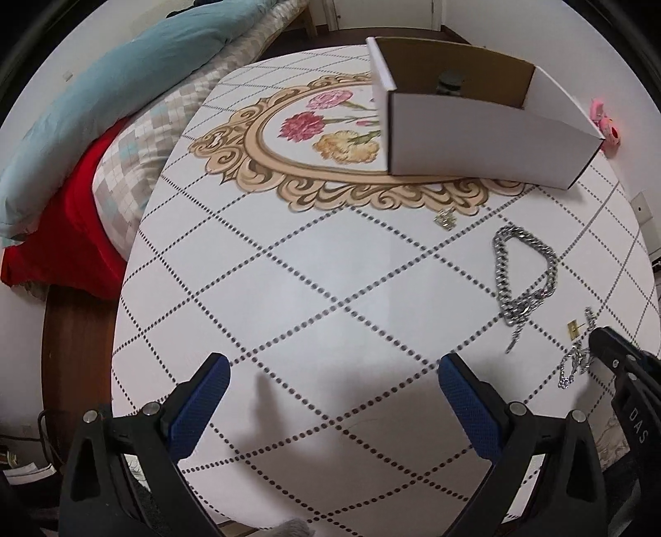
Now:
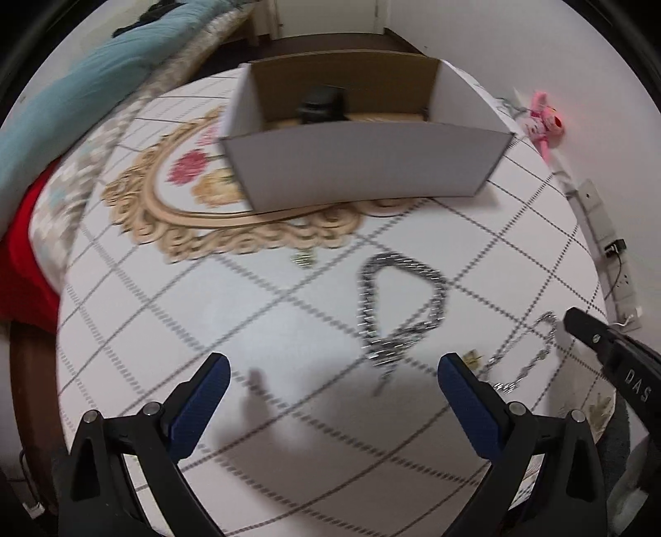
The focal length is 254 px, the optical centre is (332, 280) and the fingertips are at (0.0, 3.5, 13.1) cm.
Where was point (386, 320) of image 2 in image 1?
[516, 283]
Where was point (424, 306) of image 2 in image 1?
[541, 276]
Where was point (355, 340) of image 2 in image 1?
[494, 299]
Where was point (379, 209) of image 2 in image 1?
[500, 188]
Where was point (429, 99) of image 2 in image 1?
[525, 99]
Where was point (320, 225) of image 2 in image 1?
[454, 194]
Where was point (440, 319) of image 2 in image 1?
[553, 289]
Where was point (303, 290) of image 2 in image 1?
[446, 249]
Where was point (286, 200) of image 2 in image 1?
[423, 166]
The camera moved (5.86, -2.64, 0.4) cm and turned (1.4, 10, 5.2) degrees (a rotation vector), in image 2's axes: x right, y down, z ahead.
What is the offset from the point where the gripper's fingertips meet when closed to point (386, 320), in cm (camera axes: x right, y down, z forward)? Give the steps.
In image 1: (516, 283)
Lens distortion: too large to triangulate
Depth by eye ≈ 14.2 cm
Right of the camera = (x - centre x) × depth / focal length = (386 - 332) × 14.2 / 254 = 3.0 cm
Down from the camera = (y - centre y) × depth / focal length = (320 - 280) × 14.2 / 254 = 2.2 cm
From the fingertips = (right, down, depth) - fingertips = (3.0, 2.2, 14.2) - (0.0, 3.5, 13.1) = (3.0, -1.3, 1.1) cm
Between the fingers? maybe
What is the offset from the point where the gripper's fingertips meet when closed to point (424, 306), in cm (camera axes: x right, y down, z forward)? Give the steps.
In image 1: (541, 276)
Lens distortion: too large to triangulate
Depth by eye ≈ 14.4 cm
Right of the camera ≈ 5.4 cm
Down from the camera ≈ 1.5 cm
From the fingertips = (right, down, depth) - fingertips = (5.4, 1.5, 14.4) - (0.0, 3.5, 13.1) = (5.4, -2.0, 1.3) cm
Between the fingers? no
